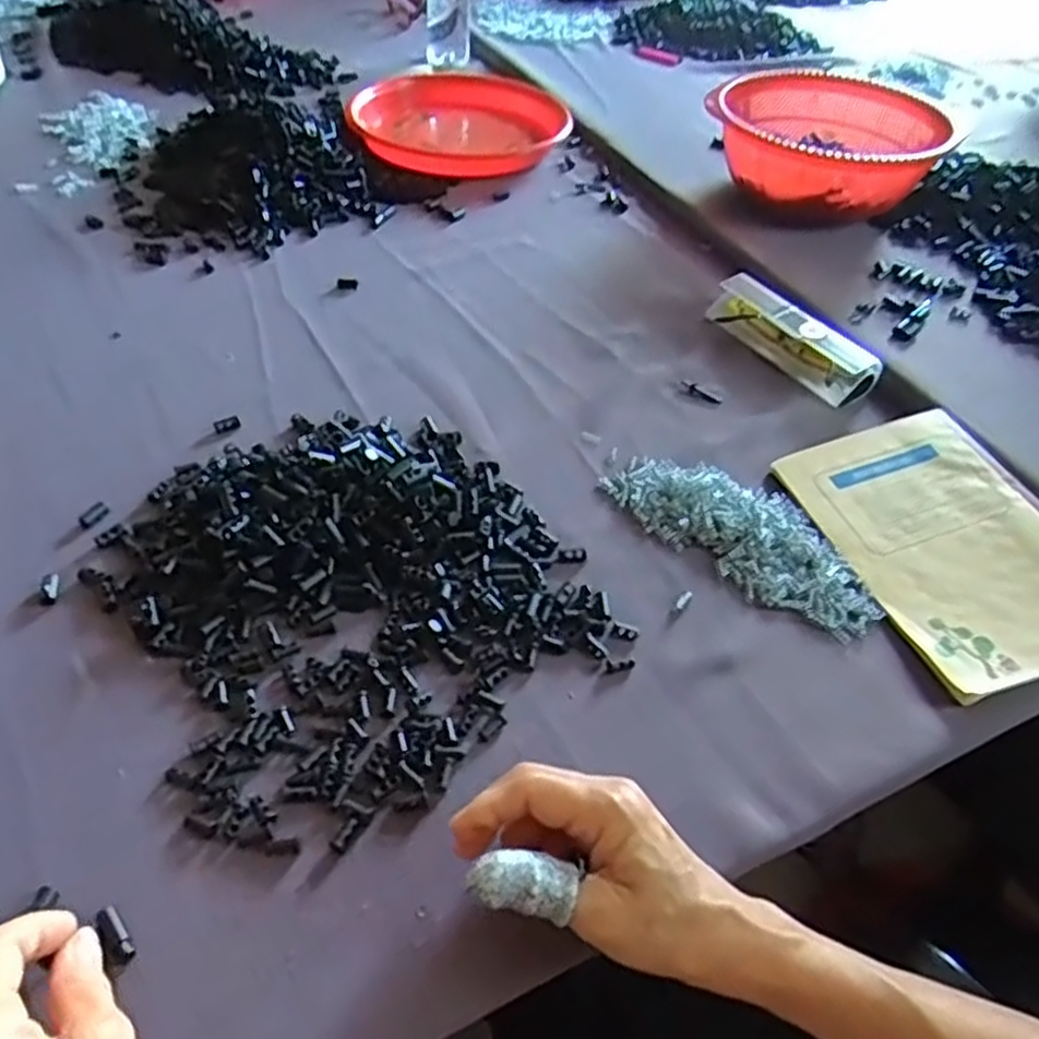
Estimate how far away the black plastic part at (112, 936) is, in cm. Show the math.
Edge pixels: (103, 907), (124, 966)
Actual size ≈ 2.7 cm
Apparent size = sqrt((124 - 103)^2 + (966 - 907)^2) = 63 px
Focal length ≈ 810 px
Distance = focal length * actual size / apparent size = 810 * 2.7 / 63 = 34.7 cm
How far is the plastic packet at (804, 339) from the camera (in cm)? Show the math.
Edge pixels: (720, 283), (874, 386)
Actual size ≈ 15.4 cm
Apparent size = sqrt((874 - 720)^2 + (386 - 283)^2) = 185 px
Distance = focal length * actual size / apparent size = 810 * 15.4 / 185 = 67.4 cm
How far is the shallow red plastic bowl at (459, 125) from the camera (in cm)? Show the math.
Edge pixels: (346, 124), (573, 124)
Actual size ≈ 25.9 cm
Apparent size = 573 - 346 = 227 px
Distance = focal length * actual size / apparent size = 810 * 25.9 / 227 = 92.4 cm
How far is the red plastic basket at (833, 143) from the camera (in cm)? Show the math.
Edge pixels: (707, 111), (964, 132)
Actual size ≈ 26.4 cm
Apparent size = sqrt((964 - 707)^2 + (132 - 111)^2) = 258 px
Distance = focal length * actual size / apparent size = 810 * 26.4 / 258 = 82.9 cm
